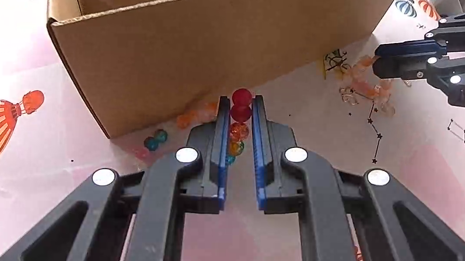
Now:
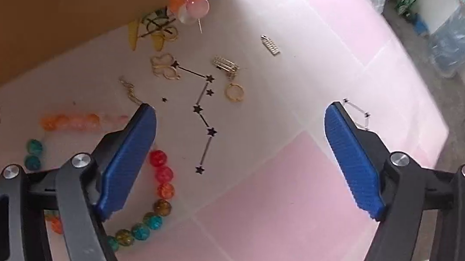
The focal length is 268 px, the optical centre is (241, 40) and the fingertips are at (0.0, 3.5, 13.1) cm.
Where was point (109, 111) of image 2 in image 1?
[316, 120]
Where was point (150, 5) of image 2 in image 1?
[327, 49]
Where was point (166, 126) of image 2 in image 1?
[352, 132]
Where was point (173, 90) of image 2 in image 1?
[353, 108]
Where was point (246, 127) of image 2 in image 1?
[398, 133]
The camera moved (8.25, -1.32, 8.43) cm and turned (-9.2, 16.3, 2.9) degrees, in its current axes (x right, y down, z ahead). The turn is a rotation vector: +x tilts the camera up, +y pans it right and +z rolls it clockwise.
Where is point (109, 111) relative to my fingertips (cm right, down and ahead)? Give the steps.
Same point in image 1: (316, 120)
Lens distortion: too large to triangulate
Depth by eye ≈ 14.6 cm
Right of the camera ≈ -8.1 cm
Down from the camera ≈ 4.3 cm
Offset = (right, down, depth) - fingertips = (-8.1, 4.3, 14.6) - (0.0, 3.5, 13.1) = (-8.1, 0.8, 1.5) cm
Is that point where the fingertips would close? no
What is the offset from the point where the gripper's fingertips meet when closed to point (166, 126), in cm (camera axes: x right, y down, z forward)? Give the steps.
Same point in image 1: (352, 132)
Lens distortion: too large to triangulate
Depth by eye ≈ 15.4 cm
Right of the camera ≈ -4.6 cm
Down from the camera ≈ 5.3 cm
Offset = (right, down, depth) - fingertips = (-4.6, 5.3, 15.4) - (0.0, 3.5, 13.1) = (-4.6, 1.8, 2.3) cm
Is that point where the fingertips would close? no
